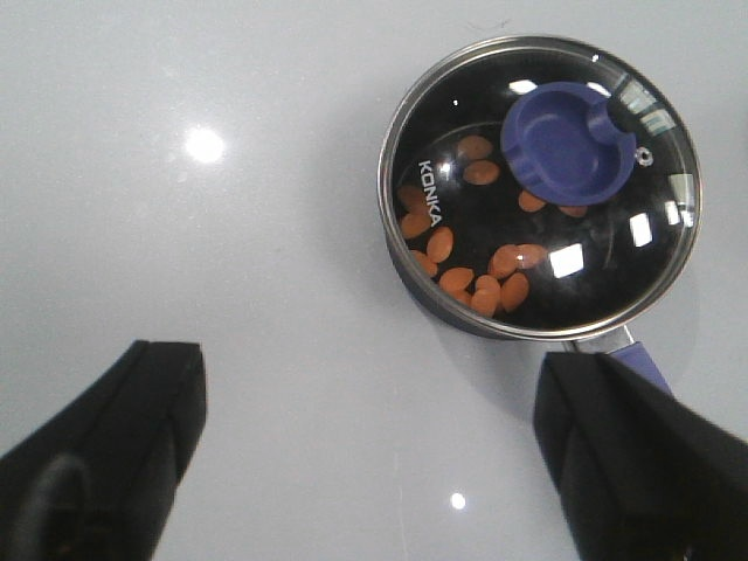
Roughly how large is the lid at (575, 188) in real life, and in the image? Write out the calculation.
Real span ≈ 17.1 cm
Opposite edges: (380, 188), (699, 188)
Span in pixels = 699 - 380 = 319 px
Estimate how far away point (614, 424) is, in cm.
8.7
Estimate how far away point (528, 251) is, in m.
0.377
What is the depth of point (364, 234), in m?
0.395
